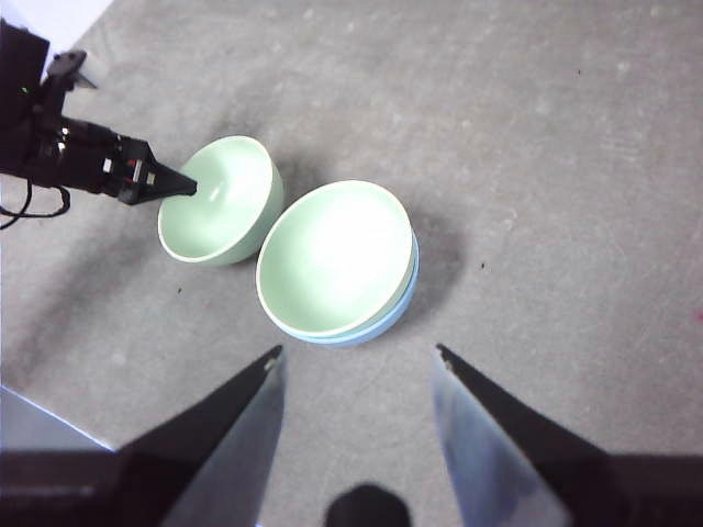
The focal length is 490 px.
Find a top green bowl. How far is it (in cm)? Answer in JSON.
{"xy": [335, 258], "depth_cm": 43.8}
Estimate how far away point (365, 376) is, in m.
0.408
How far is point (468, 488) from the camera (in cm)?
10.3
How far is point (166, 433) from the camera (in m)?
0.085
